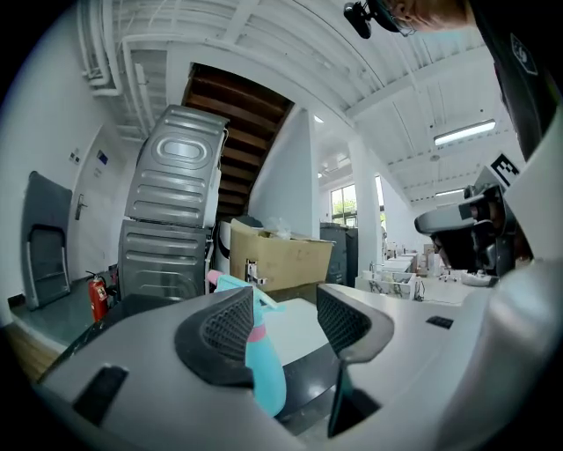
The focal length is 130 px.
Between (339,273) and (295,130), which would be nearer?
(339,273)

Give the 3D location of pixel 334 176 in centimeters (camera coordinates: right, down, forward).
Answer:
(200.4, -182.3, 478.9)

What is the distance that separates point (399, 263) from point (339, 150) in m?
3.068

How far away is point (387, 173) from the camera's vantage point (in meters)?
2.498

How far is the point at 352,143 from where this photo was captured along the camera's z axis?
169.4 cm

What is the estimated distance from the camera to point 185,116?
625 millimetres

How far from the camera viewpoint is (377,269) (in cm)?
103.4

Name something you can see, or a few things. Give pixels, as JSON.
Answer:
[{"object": "bottle", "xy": [265, 365]}]

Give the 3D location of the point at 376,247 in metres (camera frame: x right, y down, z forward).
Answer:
(1.071, 0.280, 1.334)

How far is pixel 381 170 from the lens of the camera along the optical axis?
2.406m

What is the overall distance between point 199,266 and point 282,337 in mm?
606

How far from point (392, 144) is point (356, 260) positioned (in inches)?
91.27

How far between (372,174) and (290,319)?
1906 millimetres

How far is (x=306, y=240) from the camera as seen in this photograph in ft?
2.403

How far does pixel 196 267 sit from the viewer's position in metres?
0.656

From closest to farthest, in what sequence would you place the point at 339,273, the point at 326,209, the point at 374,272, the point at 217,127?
the point at 217,127 < the point at 374,272 < the point at 339,273 < the point at 326,209

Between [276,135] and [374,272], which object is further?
[276,135]

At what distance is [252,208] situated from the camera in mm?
2397
